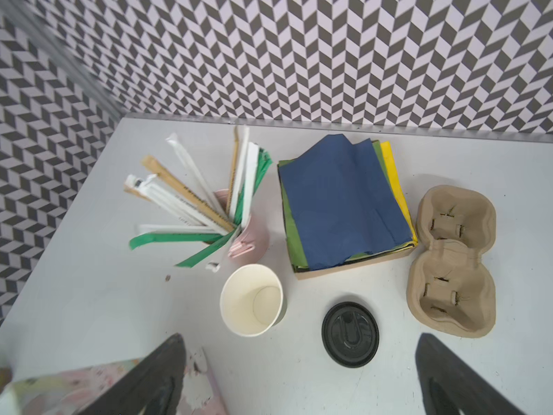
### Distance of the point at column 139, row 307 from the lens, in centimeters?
44.5 centimeters from the camera.

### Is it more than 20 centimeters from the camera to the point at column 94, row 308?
Yes

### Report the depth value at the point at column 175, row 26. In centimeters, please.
Looks like 43.4 centimeters.

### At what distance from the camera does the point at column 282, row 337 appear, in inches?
The point at column 282, row 337 sits about 15.0 inches away.

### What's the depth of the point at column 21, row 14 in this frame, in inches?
About 18.9 inches.

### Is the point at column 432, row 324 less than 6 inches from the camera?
No

